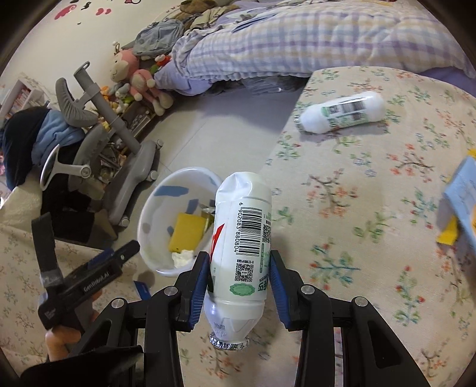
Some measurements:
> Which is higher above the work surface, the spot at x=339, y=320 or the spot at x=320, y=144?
The spot at x=339, y=320
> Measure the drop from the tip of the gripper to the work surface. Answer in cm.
4.7 cm
